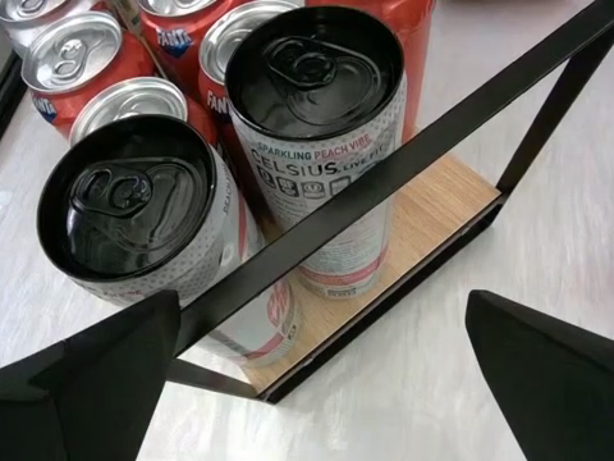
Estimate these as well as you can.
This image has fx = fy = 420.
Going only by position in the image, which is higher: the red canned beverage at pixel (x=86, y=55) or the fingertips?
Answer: The red canned beverage at pixel (x=86, y=55) is higher in the image.
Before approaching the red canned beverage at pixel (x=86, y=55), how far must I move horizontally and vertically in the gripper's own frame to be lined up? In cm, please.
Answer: Aligning the claw with the red canned beverage at pixel (x=86, y=55) in gripper coordinates takes 10.6 centimetres left and 6.9 centimetres up.
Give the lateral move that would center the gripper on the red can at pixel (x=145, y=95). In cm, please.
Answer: 7.0 centimetres left or so.
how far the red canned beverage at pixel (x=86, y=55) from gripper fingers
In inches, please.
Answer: The fingertips are 6.9 inches from the red canned beverage at pixel (x=86, y=55).
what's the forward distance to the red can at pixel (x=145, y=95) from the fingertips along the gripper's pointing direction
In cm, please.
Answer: About 9.3 centimetres, forward only.
